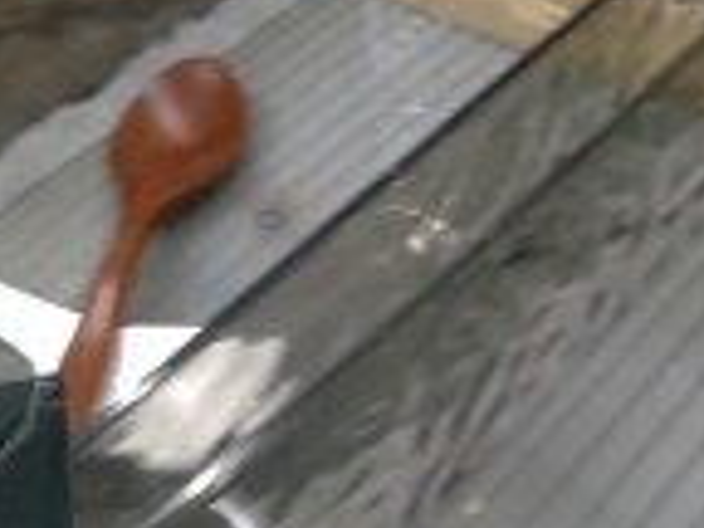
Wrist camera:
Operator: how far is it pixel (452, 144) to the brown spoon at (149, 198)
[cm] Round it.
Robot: 11 cm.
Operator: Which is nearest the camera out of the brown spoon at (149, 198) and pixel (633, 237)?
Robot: Pixel (633, 237).
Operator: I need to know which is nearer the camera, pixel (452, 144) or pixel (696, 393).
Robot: Pixel (452, 144).
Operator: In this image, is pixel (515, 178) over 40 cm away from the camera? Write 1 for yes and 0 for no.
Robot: 0
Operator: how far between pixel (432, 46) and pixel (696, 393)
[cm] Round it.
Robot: 17 cm.
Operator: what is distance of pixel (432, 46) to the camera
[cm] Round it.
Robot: 38 cm.
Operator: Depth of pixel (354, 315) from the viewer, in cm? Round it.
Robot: 23 cm.
